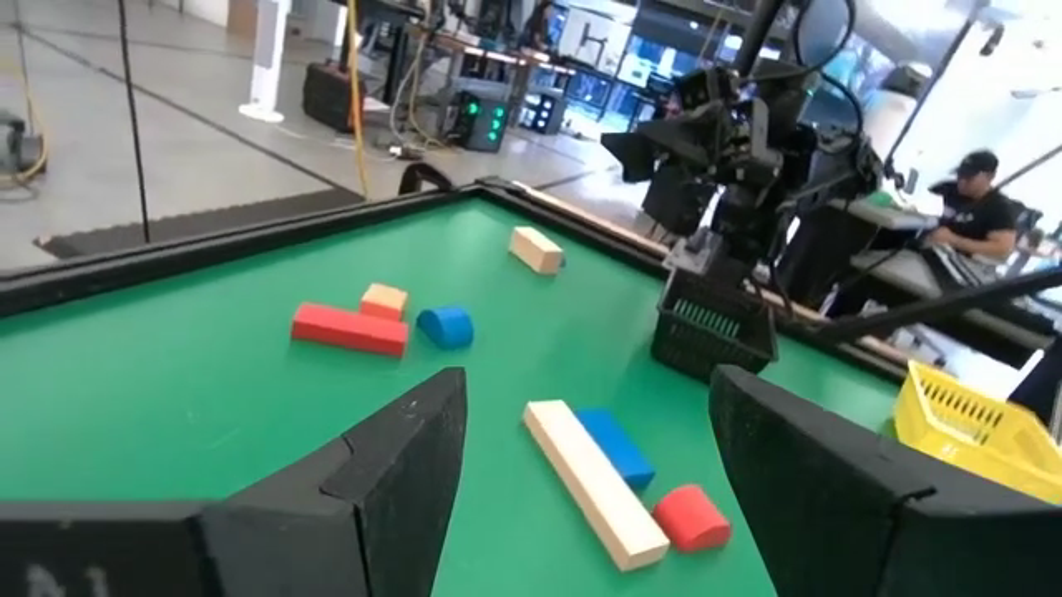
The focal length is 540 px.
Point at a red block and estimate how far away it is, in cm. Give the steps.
Pixel: (334, 325)
Opposite edges: (295, 319), (407, 340)
Apparent size = √((407 - 295)² + (340 - 319)²) = 114 px
Actual size ≈ 7.5 cm
Depth = focal length × actual size / apparent size = 540 × 7.5 / 114 = 35.5 cm
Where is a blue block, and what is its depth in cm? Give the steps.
Pixel: (618, 446)
Opposite edges: (589, 410), (647, 485)
Apparent size = √((647 - 589)² + (485 - 410)²) = 95 px
Actual size ≈ 6.2 cm
Depth = focal length × actual size / apparent size = 540 × 6.2 / 95 = 35.2 cm
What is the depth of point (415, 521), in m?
0.076
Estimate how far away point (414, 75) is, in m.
4.676
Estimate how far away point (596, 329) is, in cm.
51.8
